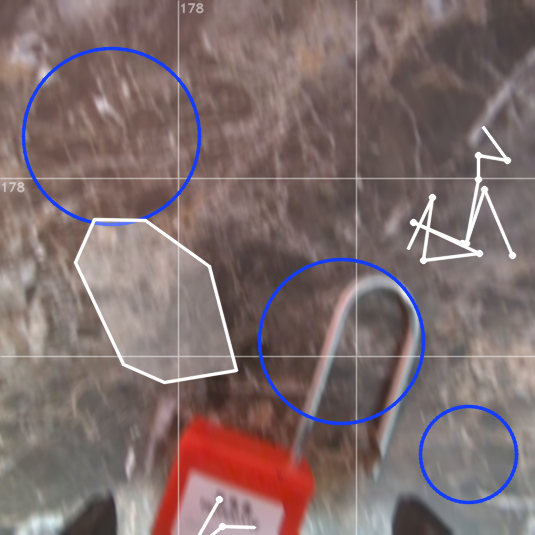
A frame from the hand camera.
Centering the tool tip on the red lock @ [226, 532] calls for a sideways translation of 0.6 cm left.
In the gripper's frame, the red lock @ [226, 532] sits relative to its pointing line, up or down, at 0.5 cm down.
